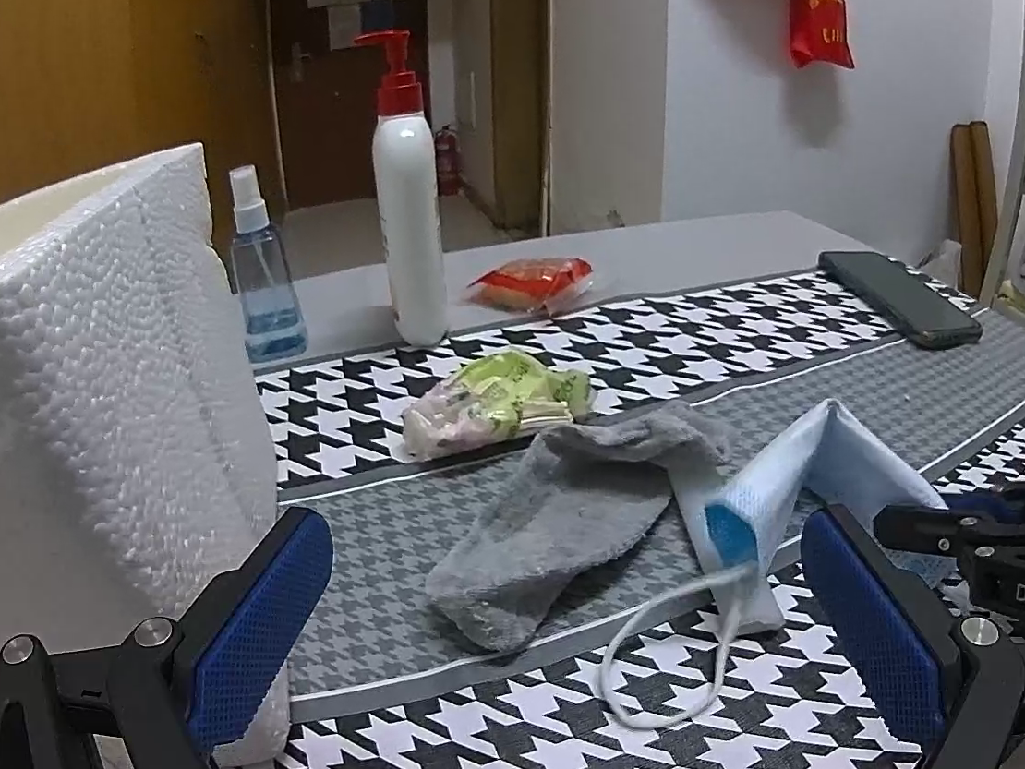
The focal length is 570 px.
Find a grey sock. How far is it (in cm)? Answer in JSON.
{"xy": [561, 524], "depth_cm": 22.5}
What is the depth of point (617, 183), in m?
1.643
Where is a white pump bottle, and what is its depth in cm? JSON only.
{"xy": [409, 220], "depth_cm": 32.3}
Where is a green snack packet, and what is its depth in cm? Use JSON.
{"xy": [501, 404], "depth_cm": 26.8}
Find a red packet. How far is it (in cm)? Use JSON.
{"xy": [534, 284], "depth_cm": 40.0}
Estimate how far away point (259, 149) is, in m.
2.645
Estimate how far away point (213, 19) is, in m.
1.605
